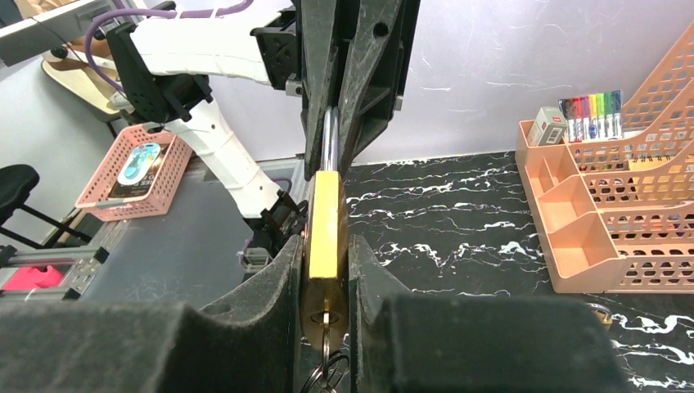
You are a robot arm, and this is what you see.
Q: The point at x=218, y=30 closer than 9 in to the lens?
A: no
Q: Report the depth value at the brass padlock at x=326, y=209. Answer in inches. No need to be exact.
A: 5 in
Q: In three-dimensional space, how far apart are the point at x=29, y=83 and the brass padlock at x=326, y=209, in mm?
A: 2756 mm
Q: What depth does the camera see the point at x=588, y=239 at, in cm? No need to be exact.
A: 54 cm
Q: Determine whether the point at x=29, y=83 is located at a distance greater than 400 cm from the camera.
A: no
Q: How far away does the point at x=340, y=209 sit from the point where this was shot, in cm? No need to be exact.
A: 13 cm
